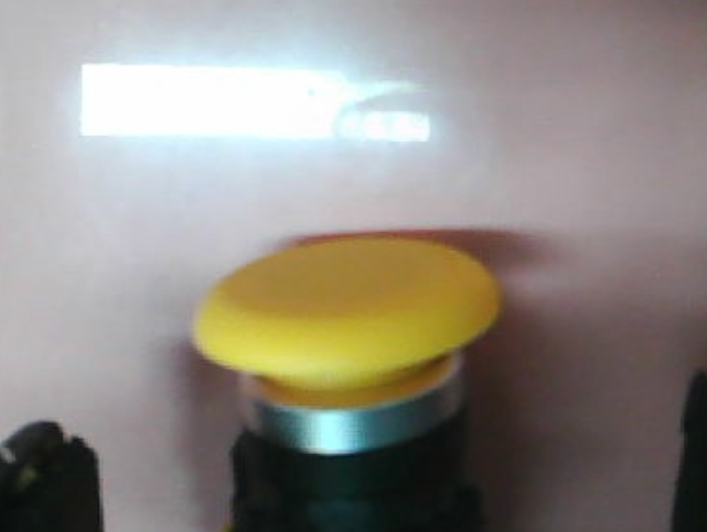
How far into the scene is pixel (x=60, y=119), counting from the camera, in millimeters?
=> 141 millimeters from the camera.
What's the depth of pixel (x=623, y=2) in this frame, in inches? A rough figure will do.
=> I'd say 5 inches.
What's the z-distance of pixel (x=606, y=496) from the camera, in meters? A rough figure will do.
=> 0.14 meters, roughly.
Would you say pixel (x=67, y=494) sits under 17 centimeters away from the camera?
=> yes
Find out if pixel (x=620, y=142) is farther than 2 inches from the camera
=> yes
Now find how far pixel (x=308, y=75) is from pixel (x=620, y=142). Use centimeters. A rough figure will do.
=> Best guess: 5 centimeters.
